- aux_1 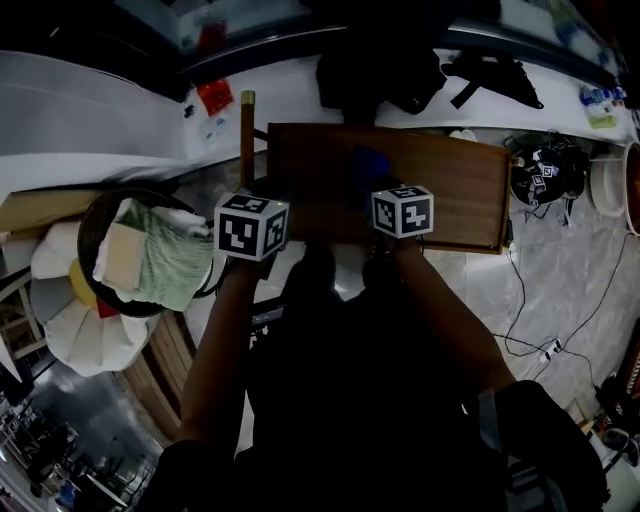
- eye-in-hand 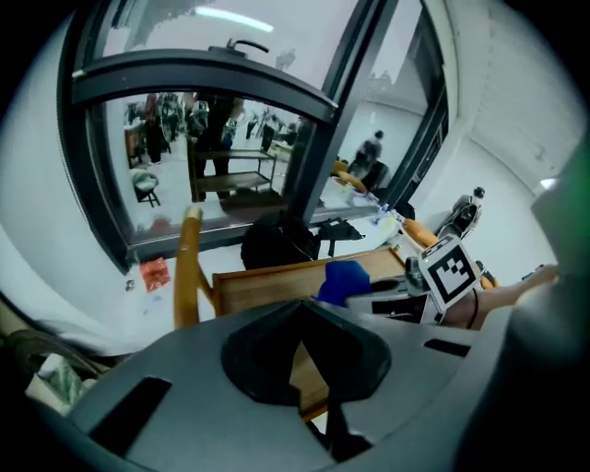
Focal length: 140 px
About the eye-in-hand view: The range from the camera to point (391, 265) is 19 in.
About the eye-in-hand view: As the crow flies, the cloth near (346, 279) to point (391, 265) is 15 in.
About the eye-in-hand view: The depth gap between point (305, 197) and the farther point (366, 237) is 17 in.
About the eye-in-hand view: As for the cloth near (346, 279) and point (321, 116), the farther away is point (321, 116).
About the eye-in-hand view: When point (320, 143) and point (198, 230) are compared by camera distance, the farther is point (320, 143).
